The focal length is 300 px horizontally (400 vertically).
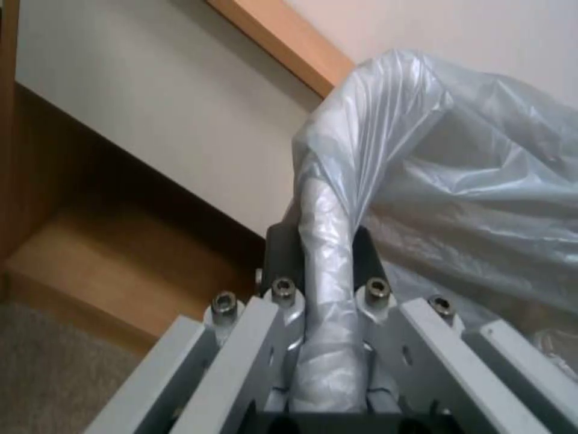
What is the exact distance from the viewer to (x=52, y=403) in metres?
0.410

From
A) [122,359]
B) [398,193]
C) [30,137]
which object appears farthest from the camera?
[122,359]

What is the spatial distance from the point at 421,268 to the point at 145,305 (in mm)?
444

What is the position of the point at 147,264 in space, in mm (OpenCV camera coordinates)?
(-257, 64, 530)

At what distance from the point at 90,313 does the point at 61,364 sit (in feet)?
0.223

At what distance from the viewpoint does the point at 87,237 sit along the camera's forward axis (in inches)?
19.42

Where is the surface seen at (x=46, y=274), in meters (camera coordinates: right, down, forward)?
(-0.356, 0.063, 0.425)

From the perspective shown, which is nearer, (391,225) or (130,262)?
(391,225)

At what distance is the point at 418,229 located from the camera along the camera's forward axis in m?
0.186

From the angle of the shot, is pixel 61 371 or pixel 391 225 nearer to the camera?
pixel 391 225

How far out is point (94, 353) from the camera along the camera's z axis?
46.1cm

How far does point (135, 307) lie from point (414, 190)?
17.97 inches

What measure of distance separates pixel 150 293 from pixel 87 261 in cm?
10.5

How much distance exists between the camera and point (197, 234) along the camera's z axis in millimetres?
639

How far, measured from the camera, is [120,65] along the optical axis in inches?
10.70

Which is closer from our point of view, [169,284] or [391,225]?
[391,225]

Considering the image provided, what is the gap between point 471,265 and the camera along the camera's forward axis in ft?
0.613

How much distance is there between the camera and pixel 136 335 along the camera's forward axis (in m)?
0.461

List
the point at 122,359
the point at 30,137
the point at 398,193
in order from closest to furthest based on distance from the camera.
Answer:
the point at 398,193 → the point at 30,137 → the point at 122,359

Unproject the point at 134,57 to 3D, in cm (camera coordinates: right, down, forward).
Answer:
(-14.3, -11.1, 26.9)

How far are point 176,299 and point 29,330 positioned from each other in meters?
0.208

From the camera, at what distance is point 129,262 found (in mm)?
511

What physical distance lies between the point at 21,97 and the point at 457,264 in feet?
1.398
